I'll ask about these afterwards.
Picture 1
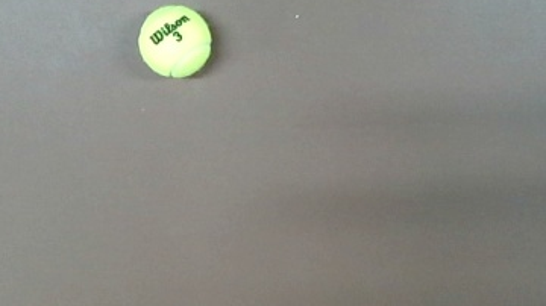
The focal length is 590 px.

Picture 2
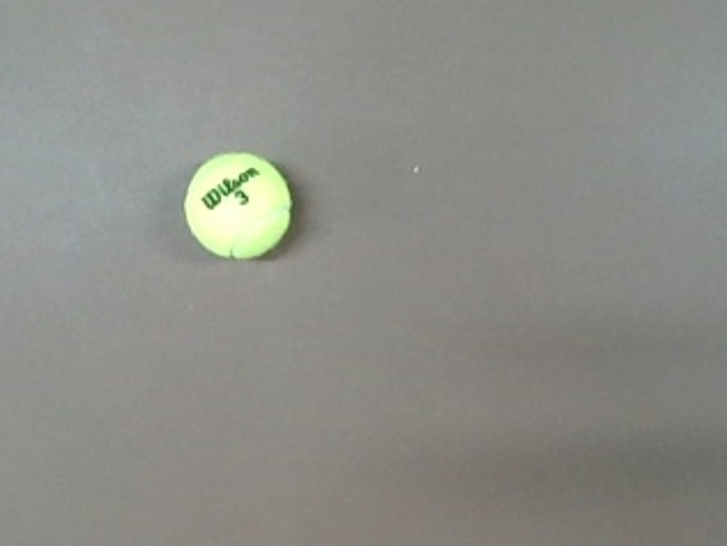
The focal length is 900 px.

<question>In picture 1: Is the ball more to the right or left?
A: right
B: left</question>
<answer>B</answer>
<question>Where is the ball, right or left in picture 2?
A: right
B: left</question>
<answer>B</answer>
